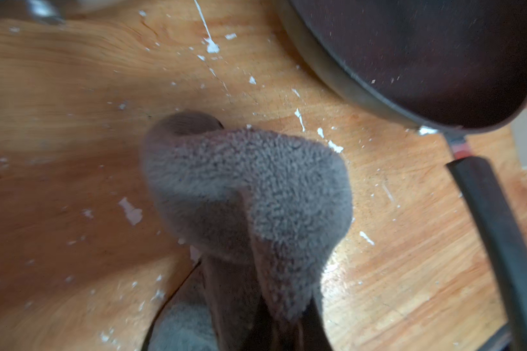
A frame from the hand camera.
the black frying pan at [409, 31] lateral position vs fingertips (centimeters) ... right by 16
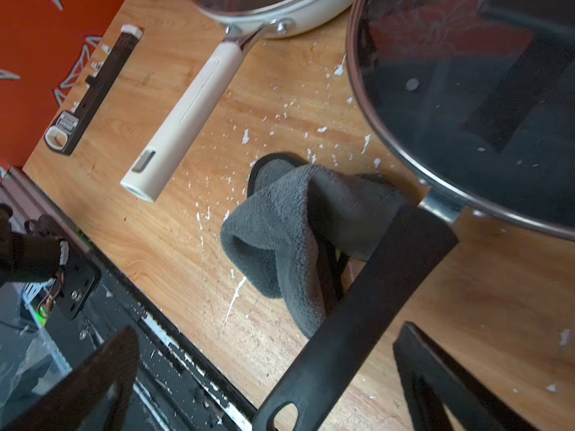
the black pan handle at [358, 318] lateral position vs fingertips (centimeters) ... right by 5
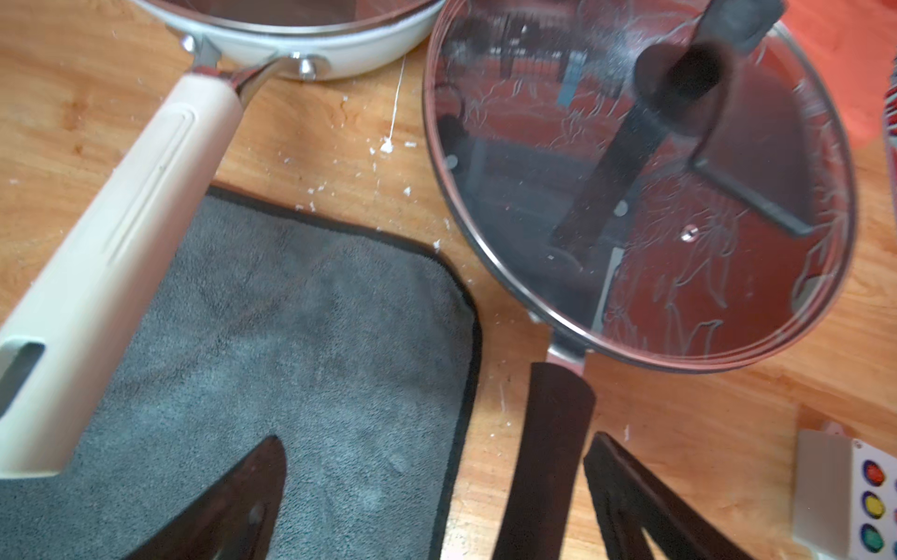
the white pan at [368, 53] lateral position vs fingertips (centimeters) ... left by 5
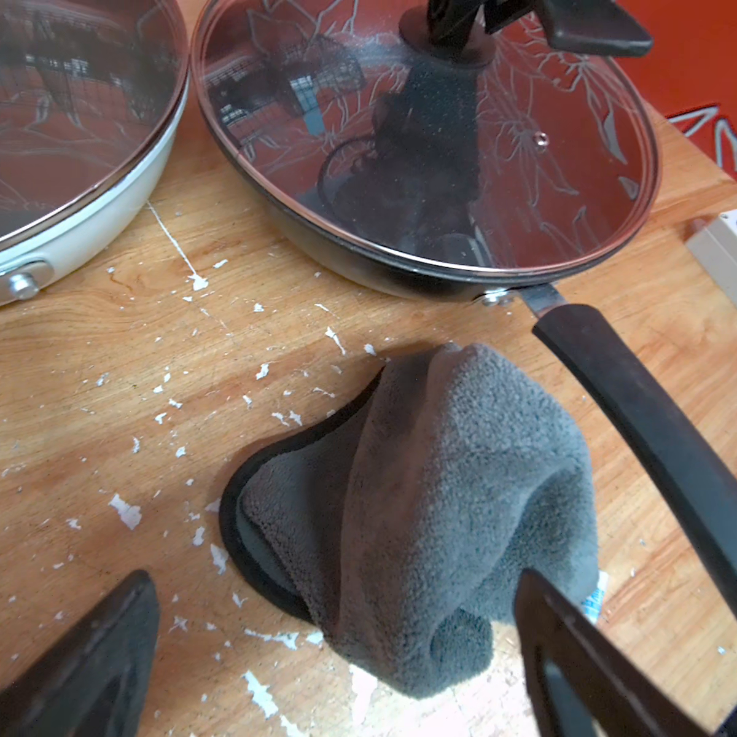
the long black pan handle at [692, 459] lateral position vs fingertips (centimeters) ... right by 14
